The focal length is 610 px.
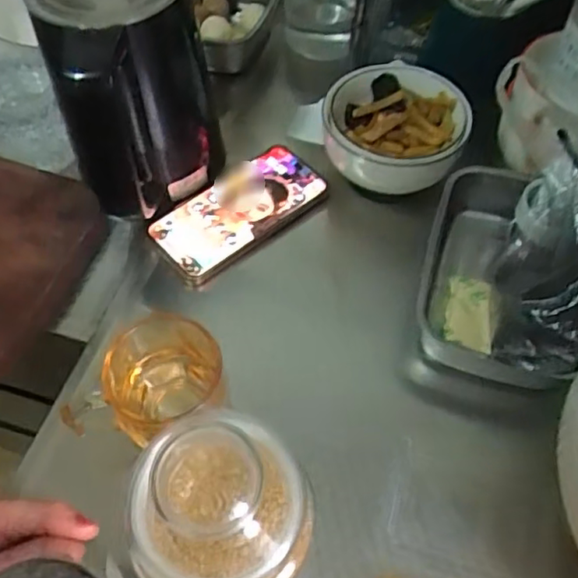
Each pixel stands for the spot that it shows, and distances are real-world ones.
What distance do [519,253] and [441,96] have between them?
16.9 centimetres

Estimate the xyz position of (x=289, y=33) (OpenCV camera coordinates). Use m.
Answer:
(0.000, -0.288, 0.694)

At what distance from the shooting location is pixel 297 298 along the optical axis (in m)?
1.051

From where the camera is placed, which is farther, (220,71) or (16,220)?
(220,71)

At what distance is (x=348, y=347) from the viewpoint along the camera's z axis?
1.084 meters

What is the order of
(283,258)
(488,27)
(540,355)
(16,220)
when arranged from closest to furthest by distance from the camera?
(540,355), (16,220), (488,27), (283,258)

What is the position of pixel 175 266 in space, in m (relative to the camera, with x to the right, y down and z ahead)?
(-0.096, -0.019, 0.520)

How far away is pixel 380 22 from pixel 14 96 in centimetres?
38.6

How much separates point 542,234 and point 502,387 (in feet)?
0.396

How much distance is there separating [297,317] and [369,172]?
568 millimetres

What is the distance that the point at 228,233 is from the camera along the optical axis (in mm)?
537

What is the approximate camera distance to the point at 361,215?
61.0 centimetres

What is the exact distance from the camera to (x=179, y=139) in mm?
669

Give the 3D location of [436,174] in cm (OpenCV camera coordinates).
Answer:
(12.5, -9.6, 51.9)

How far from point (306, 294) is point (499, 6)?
0.576m

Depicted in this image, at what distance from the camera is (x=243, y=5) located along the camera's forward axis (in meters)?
0.695

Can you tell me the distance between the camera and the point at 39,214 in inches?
20.49

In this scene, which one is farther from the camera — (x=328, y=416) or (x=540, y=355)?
(x=328, y=416)

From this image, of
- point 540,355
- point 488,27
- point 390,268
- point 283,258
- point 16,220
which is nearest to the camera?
point 540,355

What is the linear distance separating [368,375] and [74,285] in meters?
0.670

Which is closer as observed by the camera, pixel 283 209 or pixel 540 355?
pixel 540 355

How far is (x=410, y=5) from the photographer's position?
652 mm

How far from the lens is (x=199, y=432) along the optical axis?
0.270 metres
